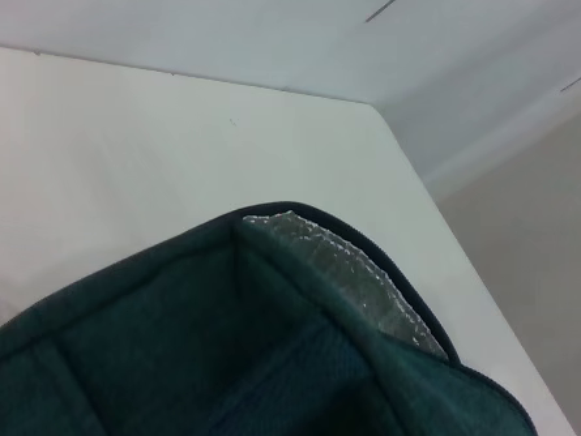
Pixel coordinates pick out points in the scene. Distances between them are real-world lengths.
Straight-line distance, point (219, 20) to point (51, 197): 203 mm.
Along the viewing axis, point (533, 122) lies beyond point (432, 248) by 581 mm.
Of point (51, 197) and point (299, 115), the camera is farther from point (299, 115).
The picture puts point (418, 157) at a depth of 1254 mm.
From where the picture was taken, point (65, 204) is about 442 mm away.
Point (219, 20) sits 568 mm from the camera.
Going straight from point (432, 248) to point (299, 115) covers 204 mm.
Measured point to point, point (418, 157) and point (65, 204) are 879 mm apart.
